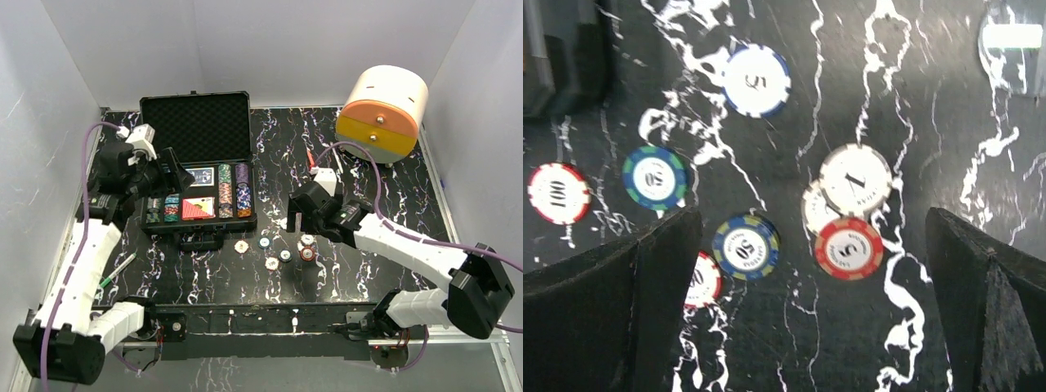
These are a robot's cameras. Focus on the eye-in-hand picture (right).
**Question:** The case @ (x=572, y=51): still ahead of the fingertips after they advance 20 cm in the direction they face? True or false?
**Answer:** False.

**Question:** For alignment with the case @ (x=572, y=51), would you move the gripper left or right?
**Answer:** Left.

